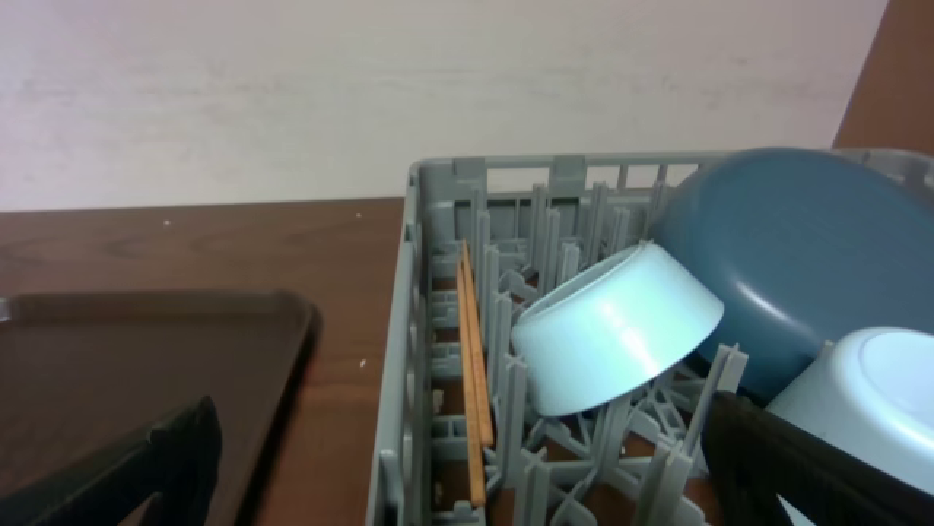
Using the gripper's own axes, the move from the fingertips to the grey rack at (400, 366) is 0.028 m left, 0.057 m down and 0.098 m forward.
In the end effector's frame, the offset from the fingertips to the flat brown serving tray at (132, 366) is 0.247 m left, 0.144 m down and 0.211 m forward.
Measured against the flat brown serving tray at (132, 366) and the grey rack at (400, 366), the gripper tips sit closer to the grey rack.
